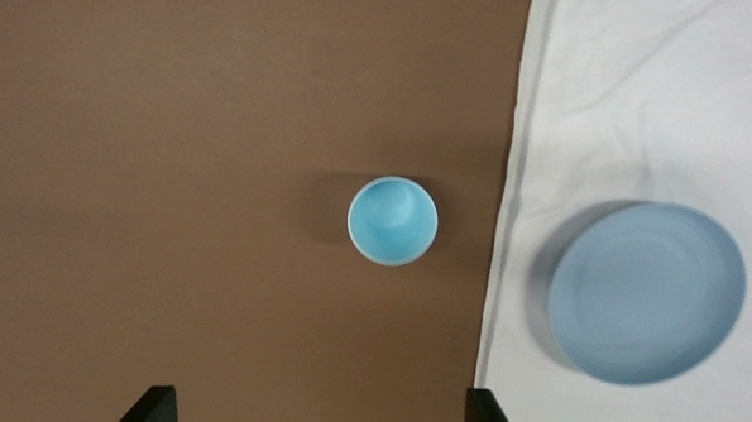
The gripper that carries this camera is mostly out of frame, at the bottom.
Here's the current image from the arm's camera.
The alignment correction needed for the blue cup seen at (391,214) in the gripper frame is 4.9 cm right and 5.1 cm up.
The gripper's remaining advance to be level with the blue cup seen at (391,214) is 32.4 cm.
